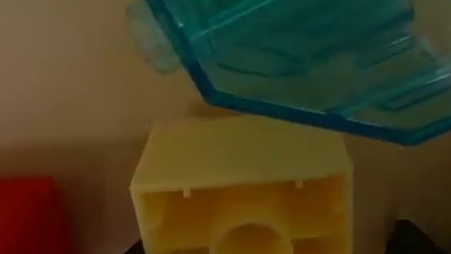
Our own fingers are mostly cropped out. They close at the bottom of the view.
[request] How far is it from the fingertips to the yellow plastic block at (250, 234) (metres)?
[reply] Something like 0.024 m.
